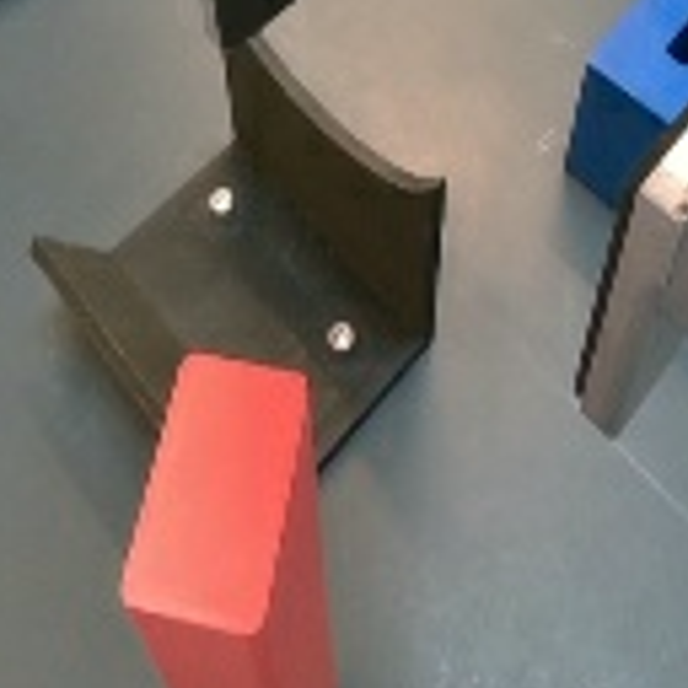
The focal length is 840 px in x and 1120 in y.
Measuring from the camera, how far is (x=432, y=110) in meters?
0.403

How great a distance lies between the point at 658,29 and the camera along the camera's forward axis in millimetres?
351

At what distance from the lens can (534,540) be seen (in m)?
0.310

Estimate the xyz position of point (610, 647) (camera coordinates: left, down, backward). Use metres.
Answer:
(-0.094, 0.080, -0.292)

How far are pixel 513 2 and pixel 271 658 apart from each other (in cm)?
34.4

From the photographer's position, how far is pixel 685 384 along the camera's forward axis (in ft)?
1.098

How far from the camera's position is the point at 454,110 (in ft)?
1.321

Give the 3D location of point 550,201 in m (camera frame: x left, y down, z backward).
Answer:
(-0.094, -0.049, -0.377)

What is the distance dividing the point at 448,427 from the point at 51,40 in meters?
0.257

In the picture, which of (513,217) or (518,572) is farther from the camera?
(513,217)

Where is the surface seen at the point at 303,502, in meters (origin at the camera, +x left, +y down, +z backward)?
(0.008, 0.024, -0.173)

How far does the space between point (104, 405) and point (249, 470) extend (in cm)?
19.8

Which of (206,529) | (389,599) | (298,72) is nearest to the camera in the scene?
(206,529)

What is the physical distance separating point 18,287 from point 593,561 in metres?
0.252

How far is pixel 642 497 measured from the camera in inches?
12.42

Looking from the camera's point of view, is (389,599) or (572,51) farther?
(572,51)

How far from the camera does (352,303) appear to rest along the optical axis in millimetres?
349

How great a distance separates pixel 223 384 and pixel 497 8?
318mm

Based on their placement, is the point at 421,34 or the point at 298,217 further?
the point at 421,34

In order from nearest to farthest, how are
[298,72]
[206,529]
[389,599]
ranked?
[206,529]
[389,599]
[298,72]

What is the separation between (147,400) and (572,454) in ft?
0.528

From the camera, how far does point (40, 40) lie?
430 mm

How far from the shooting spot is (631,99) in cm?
33.8
